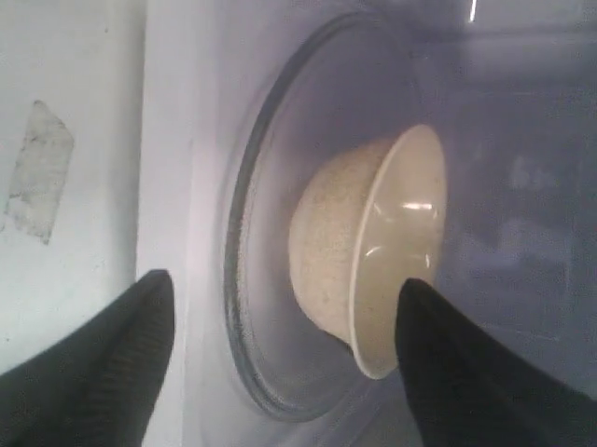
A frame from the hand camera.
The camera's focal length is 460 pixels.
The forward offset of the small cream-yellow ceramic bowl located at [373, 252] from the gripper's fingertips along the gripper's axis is 131 millimeters.
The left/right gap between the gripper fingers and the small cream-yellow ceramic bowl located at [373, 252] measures 45 millimeters right.
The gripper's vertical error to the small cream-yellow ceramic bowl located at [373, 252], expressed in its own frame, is 44 millimeters down.
